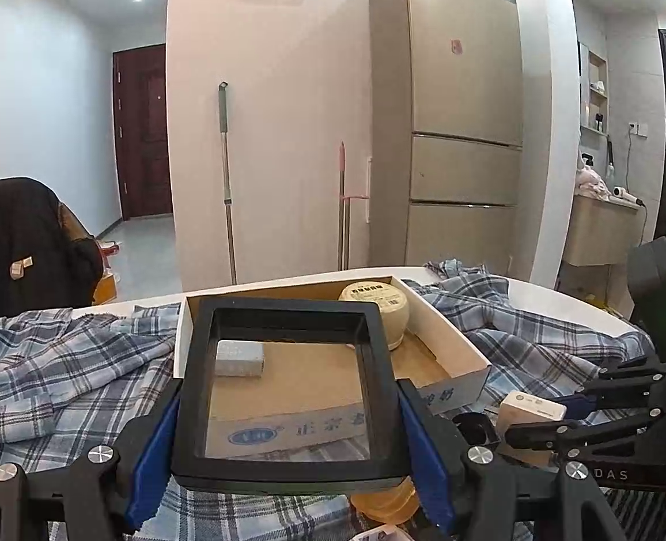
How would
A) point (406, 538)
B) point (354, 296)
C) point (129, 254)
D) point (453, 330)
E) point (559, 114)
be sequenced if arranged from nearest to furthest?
1. point (406, 538)
2. point (453, 330)
3. point (354, 296)
4. point (559, 114)
5. point (129, 254)

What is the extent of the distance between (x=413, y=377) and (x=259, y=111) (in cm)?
147.1

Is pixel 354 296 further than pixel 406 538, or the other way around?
pixel 354 296

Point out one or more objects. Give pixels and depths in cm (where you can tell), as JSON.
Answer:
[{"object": "clear pane", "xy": [288, 392]}, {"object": "dark jacket", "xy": [20, 248], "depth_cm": 93.2}, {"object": "cardboard tray", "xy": [455, 340], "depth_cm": 30.8}]

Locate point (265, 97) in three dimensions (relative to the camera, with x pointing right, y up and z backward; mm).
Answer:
(-283, 788, -1451)

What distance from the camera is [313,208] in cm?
167.4

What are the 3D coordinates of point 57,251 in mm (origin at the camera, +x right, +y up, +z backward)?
(-1030, 89, -1039)

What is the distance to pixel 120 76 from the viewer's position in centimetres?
325.0

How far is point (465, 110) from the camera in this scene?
3.831 feet

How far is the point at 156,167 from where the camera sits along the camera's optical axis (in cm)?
376.7

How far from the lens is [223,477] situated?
8.0 cm

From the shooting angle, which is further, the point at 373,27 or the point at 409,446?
the point at 373,27

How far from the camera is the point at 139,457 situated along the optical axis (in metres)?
0.066

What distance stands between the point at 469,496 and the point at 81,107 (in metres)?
3.854

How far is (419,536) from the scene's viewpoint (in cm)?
15.6

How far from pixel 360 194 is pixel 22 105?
7.962 ft

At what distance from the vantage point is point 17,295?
928 millimetres

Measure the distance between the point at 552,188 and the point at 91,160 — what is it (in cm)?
387.8
